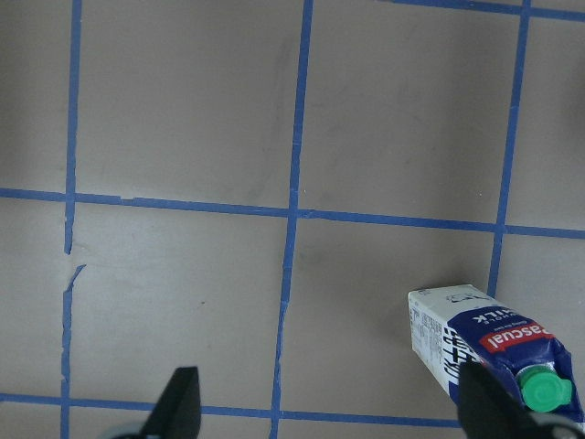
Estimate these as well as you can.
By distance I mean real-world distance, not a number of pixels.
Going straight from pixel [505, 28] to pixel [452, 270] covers 274 millimeters.
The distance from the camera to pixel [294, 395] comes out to 499 millimeters.
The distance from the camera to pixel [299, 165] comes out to 471 millimeters.
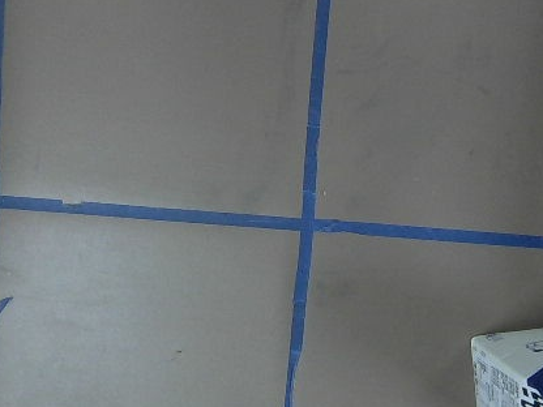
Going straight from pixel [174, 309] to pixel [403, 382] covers 195 millimeters.
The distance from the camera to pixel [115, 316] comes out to 487 millimeters.
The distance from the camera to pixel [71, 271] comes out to 485 millimeters.
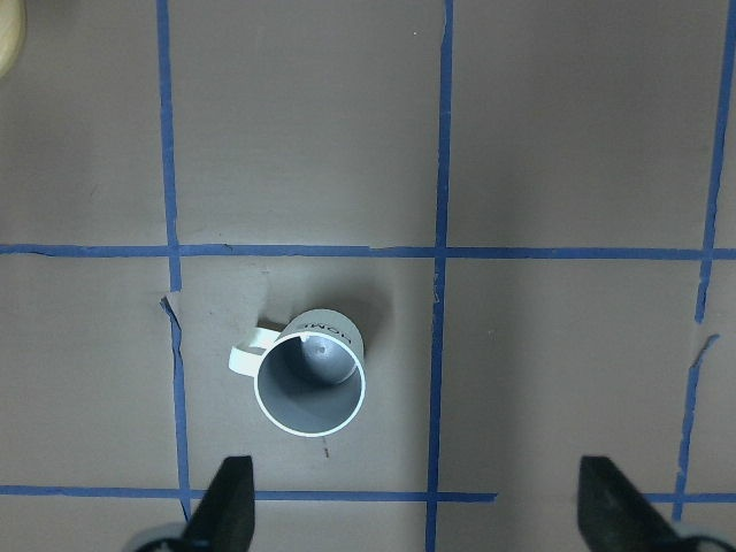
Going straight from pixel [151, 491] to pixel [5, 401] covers 163 millimeters.
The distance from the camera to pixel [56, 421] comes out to 510 millimeters.
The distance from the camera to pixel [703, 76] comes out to 458 millimeters.
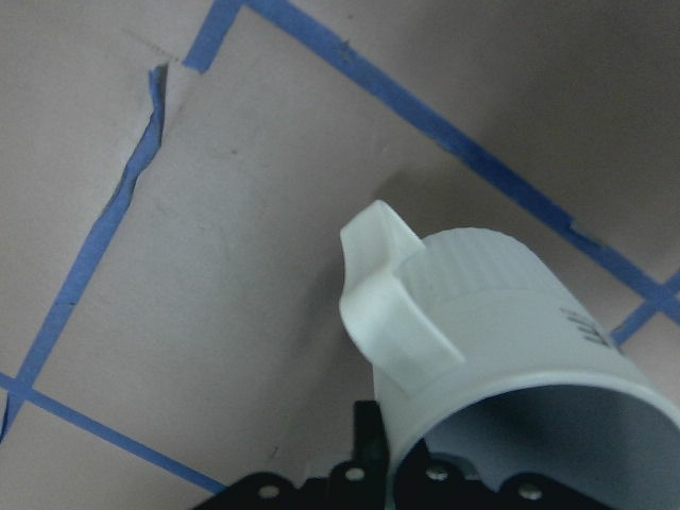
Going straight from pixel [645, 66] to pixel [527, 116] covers 54 millimeters.
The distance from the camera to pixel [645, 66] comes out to 217 millimeters.
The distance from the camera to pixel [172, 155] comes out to 235 millimeters.
